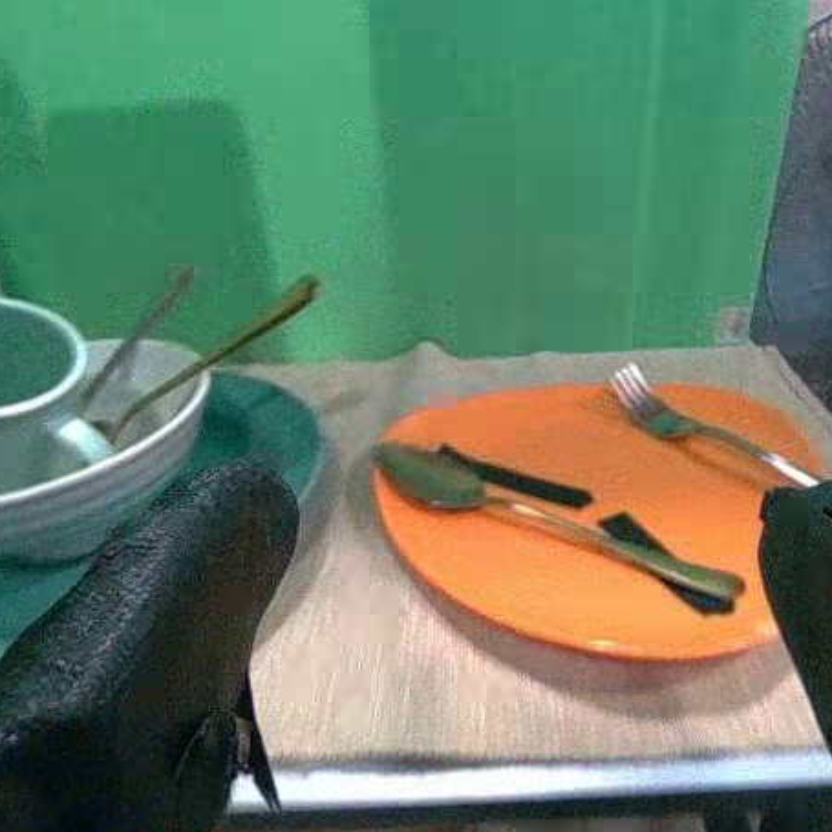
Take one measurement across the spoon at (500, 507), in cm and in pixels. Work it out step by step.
Actual span ≈ 17.7 cm
Endpoints: (375, 456), (726, 599)
Span in the image = sqrt((726 - 375)^2 + (599 - 456)^2) = 379 px
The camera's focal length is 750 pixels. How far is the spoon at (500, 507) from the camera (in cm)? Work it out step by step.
Depth = focal length * actual span / span in the image = 750 * 17.7 / 379 = 35.0 cm
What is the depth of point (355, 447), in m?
0.43
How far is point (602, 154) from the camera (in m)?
0.46
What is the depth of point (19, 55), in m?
0.43
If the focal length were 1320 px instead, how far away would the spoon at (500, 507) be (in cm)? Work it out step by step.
Depth = focal length * actual span / span in the image = 1320 * 17.7 / 379 = 61.6 cm
